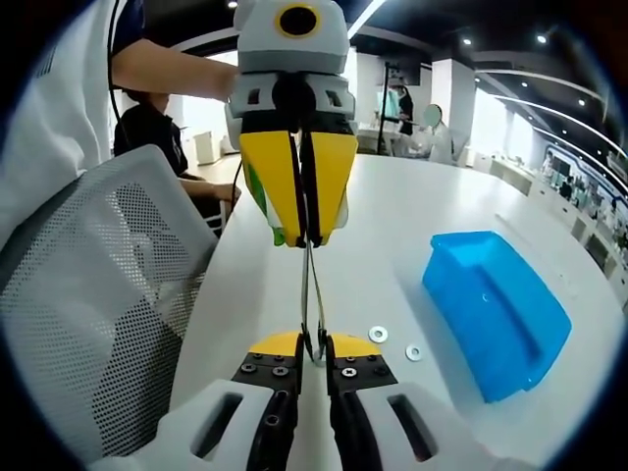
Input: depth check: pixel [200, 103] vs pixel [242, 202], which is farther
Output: Pixel [200, 103]
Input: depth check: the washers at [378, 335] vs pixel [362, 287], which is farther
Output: Pixel [362, 287]
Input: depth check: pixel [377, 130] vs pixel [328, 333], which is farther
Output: Pixel [377, 130]
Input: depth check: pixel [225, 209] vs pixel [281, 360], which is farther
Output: Pixel [225, 209]
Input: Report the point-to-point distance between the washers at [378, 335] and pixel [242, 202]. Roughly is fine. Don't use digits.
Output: Thirty centimetres
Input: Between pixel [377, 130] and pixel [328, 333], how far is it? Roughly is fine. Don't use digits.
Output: Two hundred sixteen centimetres
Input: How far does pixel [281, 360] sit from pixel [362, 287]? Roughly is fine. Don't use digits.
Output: Thirteen centimetres
